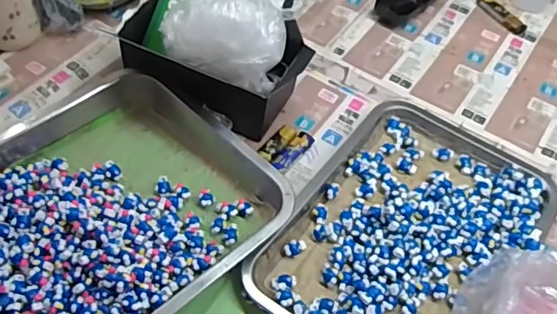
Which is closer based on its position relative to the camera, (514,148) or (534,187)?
(534,187)

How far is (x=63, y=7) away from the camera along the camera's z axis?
607mm

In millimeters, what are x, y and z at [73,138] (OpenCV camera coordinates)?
(-227, -20, 551)

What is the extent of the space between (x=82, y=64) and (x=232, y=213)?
274mm

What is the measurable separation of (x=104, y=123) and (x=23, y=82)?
0.384ft

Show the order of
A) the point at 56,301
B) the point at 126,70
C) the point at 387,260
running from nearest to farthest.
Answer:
the point at 56,301, the point at 387,260, the point at 126,70

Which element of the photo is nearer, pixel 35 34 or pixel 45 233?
pixel 45 233

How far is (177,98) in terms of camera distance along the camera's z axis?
1.866 ft

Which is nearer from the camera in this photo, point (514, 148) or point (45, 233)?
point (45, 233)

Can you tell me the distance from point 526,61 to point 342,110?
0.885ft

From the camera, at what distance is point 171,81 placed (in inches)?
22.20

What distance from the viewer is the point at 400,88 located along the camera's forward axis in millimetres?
667

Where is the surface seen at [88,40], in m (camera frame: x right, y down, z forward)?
(-0.242, -0.146, 0.644)

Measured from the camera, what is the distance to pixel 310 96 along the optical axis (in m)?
0.64

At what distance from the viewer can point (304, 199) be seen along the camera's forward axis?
0.52m

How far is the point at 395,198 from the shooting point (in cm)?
53.6

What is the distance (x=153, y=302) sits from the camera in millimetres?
418

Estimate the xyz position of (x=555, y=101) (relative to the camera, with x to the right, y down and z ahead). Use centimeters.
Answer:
(33.5, -6.5, 68.3)

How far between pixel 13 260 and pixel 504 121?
1.839 feet

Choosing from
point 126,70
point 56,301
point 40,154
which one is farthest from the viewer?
point 126,70

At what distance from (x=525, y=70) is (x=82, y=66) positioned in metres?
0.56

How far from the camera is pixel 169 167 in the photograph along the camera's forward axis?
542 millimetres

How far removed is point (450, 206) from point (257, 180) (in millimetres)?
195
